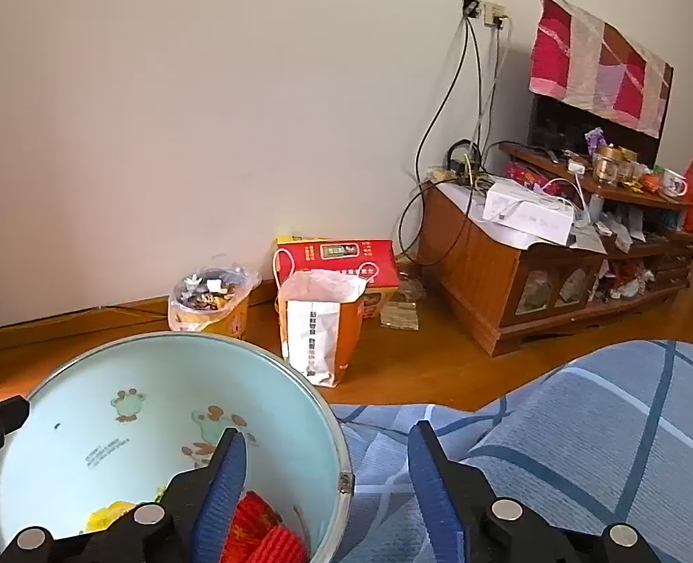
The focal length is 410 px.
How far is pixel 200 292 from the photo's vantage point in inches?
43.59

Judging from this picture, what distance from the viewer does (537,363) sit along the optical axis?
3.967 ft

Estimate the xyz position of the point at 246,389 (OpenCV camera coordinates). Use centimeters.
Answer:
(-7.3, 7.8, 29.0)

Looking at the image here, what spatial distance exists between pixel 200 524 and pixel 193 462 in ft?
1.02

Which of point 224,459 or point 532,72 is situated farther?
point 532,72

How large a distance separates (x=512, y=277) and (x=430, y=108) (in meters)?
0.62

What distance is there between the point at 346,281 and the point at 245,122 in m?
0.55

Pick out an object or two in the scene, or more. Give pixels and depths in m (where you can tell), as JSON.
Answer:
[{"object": "yellow wrapper", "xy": [106, 515]}, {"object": "light blue enamel basin", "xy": [167, 338], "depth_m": 0.278}, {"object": "red foam net", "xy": [255, 561]}, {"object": "blue plaid cloth", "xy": [596, 462], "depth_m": 0.194}]

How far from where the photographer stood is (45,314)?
1117 millimetres

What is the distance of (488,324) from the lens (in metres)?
1.22

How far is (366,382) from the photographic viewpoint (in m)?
1.10

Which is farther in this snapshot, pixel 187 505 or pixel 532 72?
pixel 532 72

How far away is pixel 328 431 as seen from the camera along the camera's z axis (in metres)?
0.22

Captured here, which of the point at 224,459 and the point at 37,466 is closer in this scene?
the point at 224,459

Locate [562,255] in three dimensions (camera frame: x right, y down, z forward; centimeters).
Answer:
(65.0, -9.5, 112.7)

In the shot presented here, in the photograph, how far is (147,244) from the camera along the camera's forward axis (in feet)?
3.84

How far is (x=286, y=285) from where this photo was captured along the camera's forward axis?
3.389ft

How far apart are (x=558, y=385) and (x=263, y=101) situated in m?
1.10
